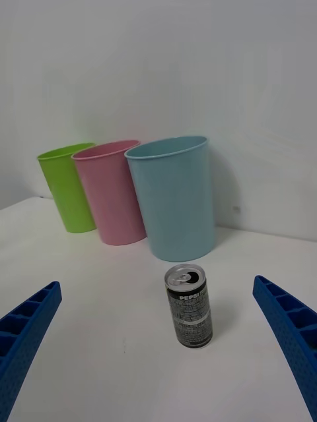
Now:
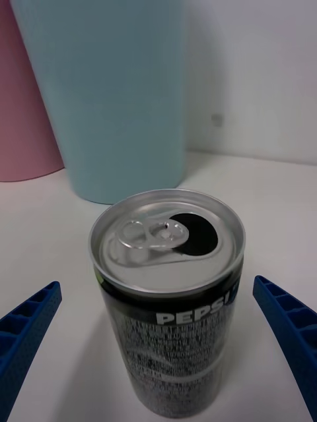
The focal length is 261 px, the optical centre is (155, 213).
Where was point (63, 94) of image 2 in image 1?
[150, 209]
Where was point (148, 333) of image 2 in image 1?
[178, 303]
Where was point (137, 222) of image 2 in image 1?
[177, 273]
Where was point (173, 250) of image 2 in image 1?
[186, 281]
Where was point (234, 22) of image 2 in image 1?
[239, 162]
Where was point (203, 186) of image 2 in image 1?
[224, 251]
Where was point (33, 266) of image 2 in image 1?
[134, 291]
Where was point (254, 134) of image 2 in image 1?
[259, 218]
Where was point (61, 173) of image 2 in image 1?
[145, 240]
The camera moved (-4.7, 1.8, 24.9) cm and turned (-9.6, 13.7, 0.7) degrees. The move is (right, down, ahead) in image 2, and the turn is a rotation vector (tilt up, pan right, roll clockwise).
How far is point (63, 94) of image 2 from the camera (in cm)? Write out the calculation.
Same point in image 1: (150, 209)
Lens distortion: small
With the camera's turn undone = (150, 209) rotated by (9.6, -13.7, -0.7) degrees = (85, 164)
Shift in y = 164 - 94 = 70 px
Pixels from centre = 164 - 213 = -49 px
Depth = (focal length * move down - pixels from centre * move ahead) / shift = (261 * 1.8 - (-49) * 24.9) / 70 = (469.8 - (-1220.1)) / 70 = 1689.9 / 70 = 24.1 cm
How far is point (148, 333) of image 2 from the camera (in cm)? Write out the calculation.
Same point in image 1: (178, 303)
Lens distortion: small
With the camera's turn undone = (178, 303) rotated by (9.6, -13.7, -0.7) degrees = (116, 257)
Shift in y = 257 - 333 = -76 px
Pixels from centre = 257 - 213 = 44 px
Depth = (focal length * move down - pixels from centre * move ahead) / shift = (261 * 1.8 - 44 * 24.9) / (-76) = (469.8 - 1095.6) / (-76) = -625.8 / (-76) = 8.2 cm
